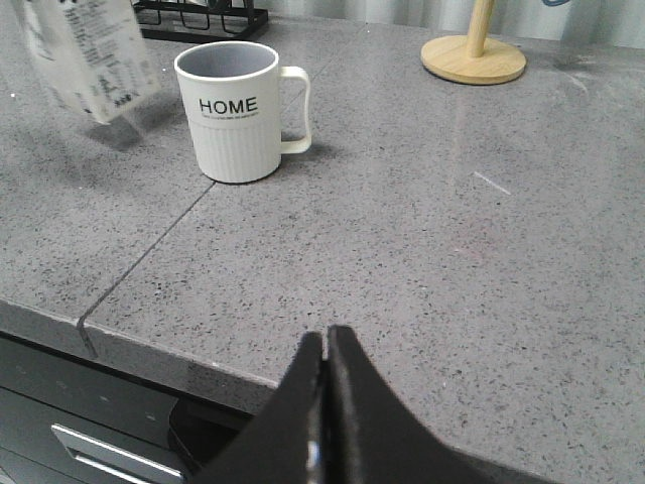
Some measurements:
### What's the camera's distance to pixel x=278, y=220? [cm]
39.3 cm.

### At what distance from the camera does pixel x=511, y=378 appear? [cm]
28.0 cm.

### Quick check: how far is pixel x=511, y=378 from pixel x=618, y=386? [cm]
5.7 cm.

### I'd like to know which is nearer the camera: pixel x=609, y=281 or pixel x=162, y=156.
Pixel x=609, y=281.

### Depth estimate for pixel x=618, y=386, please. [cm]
27.5 cm.

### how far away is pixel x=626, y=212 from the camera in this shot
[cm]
39.3 cm.

